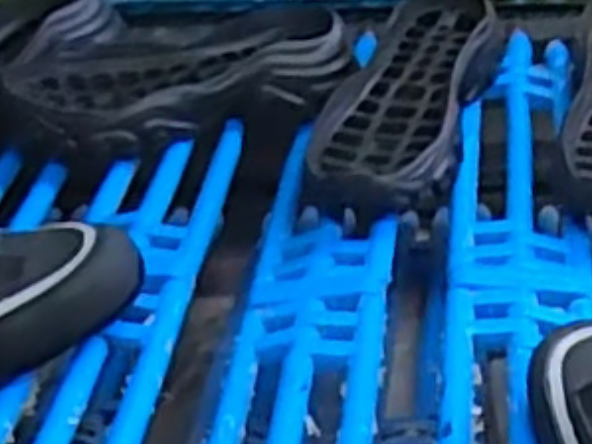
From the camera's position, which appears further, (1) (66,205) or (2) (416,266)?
(2) (416,266)

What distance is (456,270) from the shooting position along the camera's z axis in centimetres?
82.4

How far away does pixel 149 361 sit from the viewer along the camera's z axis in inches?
30.22

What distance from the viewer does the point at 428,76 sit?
1.01 meters

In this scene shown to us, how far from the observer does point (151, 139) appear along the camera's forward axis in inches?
39.30

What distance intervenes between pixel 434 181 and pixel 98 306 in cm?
27.2

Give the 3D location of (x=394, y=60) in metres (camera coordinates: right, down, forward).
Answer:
(0.086, -0.140, 1.031)

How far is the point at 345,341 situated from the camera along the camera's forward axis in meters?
0.78

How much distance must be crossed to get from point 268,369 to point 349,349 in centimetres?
5.9

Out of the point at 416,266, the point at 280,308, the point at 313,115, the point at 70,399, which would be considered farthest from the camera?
the point at 416,266

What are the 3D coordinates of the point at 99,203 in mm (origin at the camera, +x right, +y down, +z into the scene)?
(-154, -15, 951)

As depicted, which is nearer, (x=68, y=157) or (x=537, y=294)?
(x=537, y=294)

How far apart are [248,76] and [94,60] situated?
0.16m

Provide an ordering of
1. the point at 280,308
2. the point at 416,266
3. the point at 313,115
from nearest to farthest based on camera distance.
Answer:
the point at 280,308 < the point at 313,115 < the point at 416,266

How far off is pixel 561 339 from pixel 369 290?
179 millimetres

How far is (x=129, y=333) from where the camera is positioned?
2.615 ft

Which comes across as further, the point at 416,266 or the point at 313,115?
the point at 416,266

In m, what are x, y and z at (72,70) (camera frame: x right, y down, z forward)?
(-0.198, -0.134, 1.069)

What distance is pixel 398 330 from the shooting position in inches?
43.00

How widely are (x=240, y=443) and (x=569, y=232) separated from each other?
11.42 inches

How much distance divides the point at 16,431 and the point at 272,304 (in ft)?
0.63

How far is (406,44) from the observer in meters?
1.05

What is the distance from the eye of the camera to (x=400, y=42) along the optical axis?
41.56 inches
